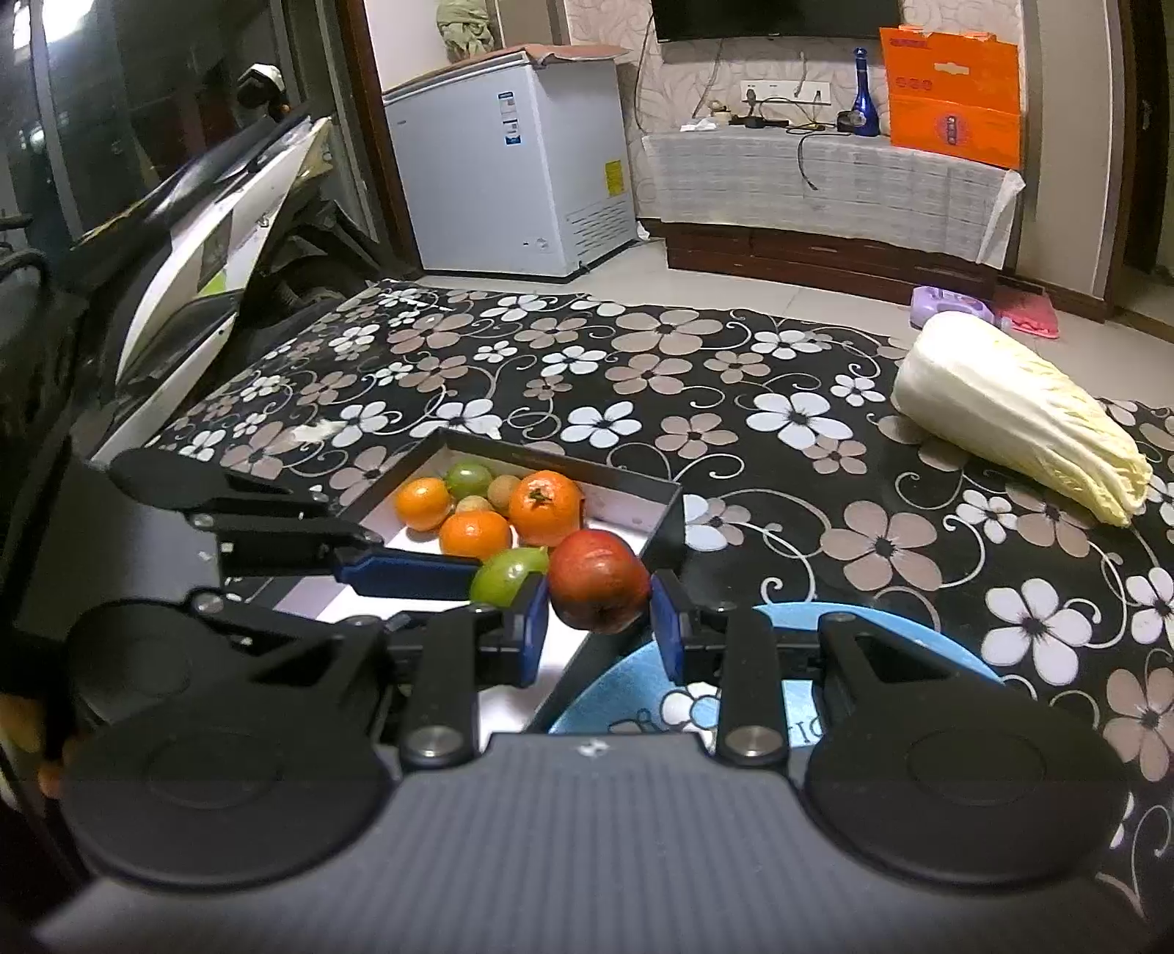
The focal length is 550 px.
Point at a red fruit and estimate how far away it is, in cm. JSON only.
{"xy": [599, 580], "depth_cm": 13.8}
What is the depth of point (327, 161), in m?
1.121
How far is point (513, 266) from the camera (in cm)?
198.7
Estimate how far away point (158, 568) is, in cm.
10.7
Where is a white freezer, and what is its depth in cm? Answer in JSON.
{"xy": [514, 147], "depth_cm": 164.8}
